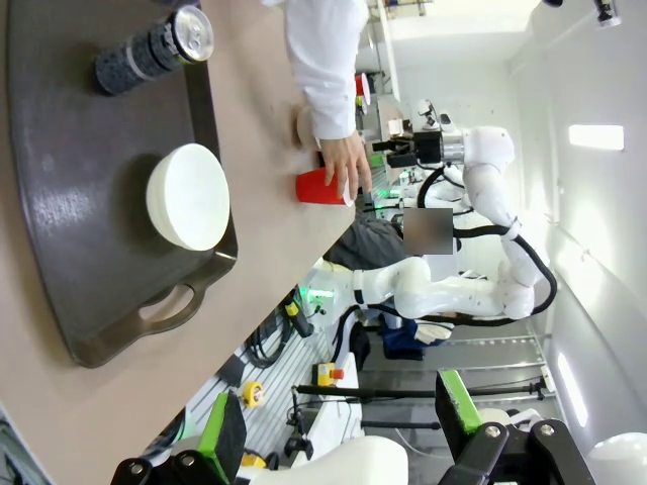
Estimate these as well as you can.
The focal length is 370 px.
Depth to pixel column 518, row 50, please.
364.7 cm
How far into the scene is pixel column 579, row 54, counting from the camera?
243.6 cm
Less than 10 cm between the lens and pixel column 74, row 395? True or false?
false
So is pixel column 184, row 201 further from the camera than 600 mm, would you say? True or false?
false
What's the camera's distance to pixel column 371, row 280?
112.6 cm
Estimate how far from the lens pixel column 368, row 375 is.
377.5 cm
